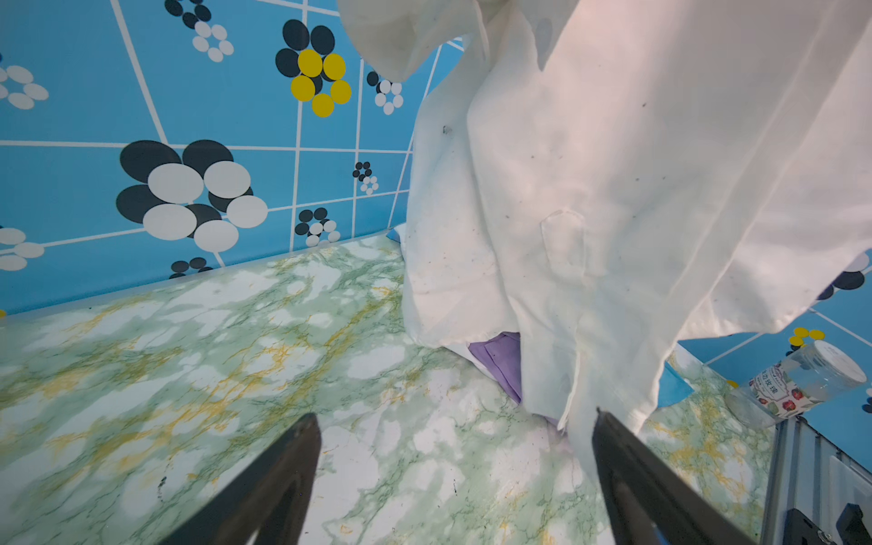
in-plane offset from the tool axis to the cloth at (640, 195) - right 132 millimeters / up 25 millimeters
approach-axis distance from the fingertips to the cloth at (640, 195) - 144 millimeters
